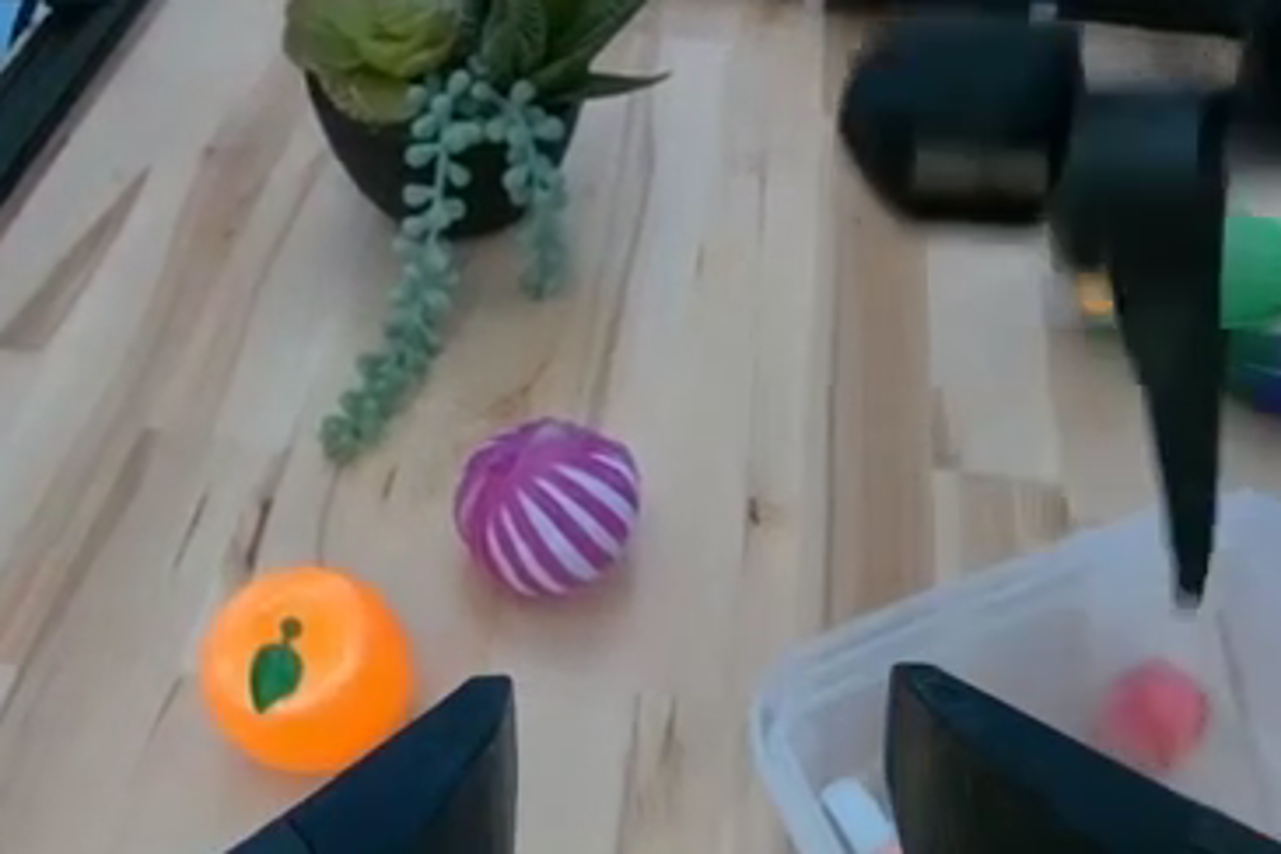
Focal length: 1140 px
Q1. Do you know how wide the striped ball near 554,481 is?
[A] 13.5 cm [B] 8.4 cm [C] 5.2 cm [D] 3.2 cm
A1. C

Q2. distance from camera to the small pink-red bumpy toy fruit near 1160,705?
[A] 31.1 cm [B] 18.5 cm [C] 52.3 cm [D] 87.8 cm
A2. A

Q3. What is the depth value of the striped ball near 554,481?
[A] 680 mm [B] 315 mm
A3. B

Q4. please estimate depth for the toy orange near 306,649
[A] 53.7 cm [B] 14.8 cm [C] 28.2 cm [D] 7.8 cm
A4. C

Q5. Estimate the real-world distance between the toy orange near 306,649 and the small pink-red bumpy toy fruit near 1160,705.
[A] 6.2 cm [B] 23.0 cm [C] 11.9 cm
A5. B

